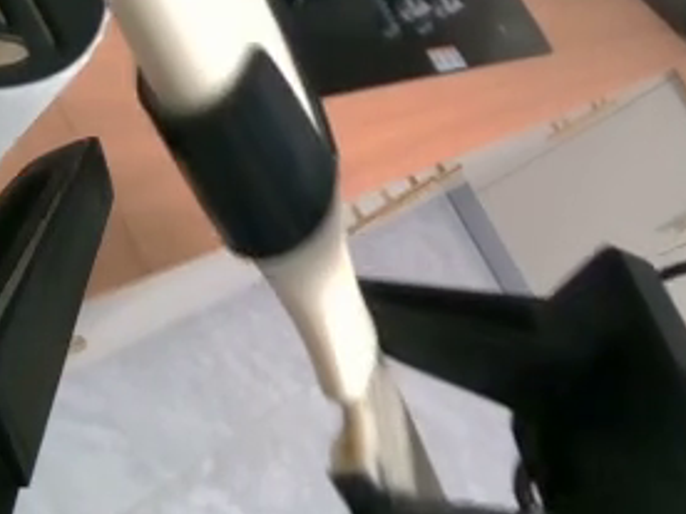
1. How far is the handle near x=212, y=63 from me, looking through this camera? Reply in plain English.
From the lens, the handle near x=212, y=63 is about 9.6 cm away.
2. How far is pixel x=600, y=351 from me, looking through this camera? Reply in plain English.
From the lens, pixel x=600, y=351 is about 20.4 cm away.
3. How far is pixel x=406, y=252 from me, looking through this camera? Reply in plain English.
From the lens, pixel x=406, y=252 is about 194.4 cm away.
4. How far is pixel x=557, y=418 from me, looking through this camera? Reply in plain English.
From the lens, pixel x=557, y=418 is about 21.3 cm away.
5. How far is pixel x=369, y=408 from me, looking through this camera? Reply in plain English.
From the lens, pixel x=369, y=408 is about 13.9 cm away.
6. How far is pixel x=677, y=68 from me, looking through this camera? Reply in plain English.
From the lens, pixel x=677, y=68 is about 169.2 cm away.
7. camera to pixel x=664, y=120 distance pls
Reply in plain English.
From the viewpoint of this photo, pixel x=664, y=120 is 183.2 cm away.
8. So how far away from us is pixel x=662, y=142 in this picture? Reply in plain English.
The estimated depth of pixel x=662, y=142 from the camera is 185.5 cm.
